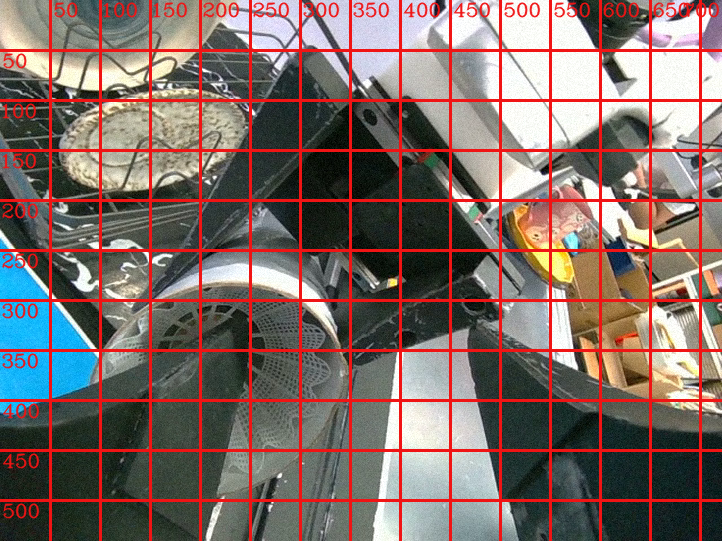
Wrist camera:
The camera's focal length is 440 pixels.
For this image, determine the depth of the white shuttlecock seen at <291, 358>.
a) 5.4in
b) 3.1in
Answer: a
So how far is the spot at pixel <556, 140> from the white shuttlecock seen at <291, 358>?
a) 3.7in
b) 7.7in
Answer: a
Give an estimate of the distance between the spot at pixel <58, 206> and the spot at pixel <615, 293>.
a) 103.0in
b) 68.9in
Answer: a
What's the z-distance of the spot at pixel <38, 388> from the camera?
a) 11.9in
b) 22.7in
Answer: a
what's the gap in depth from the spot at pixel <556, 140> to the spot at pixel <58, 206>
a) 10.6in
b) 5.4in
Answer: a
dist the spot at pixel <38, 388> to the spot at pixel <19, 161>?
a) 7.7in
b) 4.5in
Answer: a
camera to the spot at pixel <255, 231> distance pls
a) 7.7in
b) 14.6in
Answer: a
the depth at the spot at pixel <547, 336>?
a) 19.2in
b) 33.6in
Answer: b
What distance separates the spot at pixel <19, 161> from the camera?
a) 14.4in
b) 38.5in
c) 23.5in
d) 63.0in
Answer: a
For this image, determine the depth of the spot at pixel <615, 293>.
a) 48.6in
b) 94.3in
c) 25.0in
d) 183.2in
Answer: b
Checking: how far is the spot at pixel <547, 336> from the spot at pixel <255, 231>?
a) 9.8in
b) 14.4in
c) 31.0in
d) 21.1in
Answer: c
